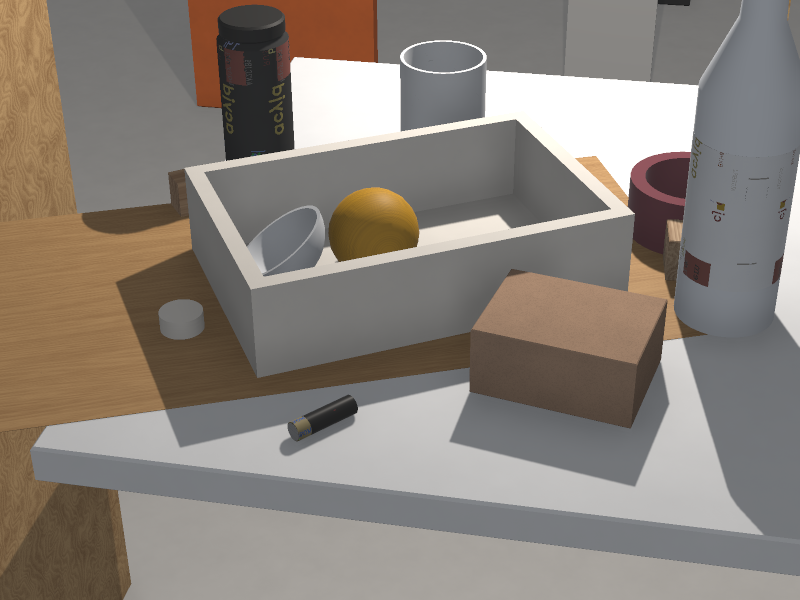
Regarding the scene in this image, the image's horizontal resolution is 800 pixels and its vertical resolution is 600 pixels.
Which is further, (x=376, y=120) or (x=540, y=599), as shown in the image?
(x=540, y=599)

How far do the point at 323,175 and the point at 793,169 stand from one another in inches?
15.08

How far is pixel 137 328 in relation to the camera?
1078 mm

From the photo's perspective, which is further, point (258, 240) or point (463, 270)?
point (258, 240)

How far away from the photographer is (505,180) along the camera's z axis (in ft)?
4.078

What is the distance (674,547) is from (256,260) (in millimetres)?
423

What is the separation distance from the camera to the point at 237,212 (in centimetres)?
116.3

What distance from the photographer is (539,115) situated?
1400 mm

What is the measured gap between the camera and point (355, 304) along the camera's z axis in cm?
102.0

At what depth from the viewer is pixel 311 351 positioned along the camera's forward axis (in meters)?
1.027

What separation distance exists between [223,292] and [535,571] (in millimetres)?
1091

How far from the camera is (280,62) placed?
122.1cm

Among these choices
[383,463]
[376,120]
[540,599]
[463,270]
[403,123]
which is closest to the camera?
[383,463]

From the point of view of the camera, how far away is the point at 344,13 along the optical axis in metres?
3.220

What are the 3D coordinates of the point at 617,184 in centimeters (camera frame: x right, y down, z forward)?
(19.5, -10.4, 127.3)

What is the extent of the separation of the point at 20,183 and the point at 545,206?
646 millimetres

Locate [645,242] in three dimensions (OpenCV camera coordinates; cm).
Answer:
(20.3, -4.8, 117.4)
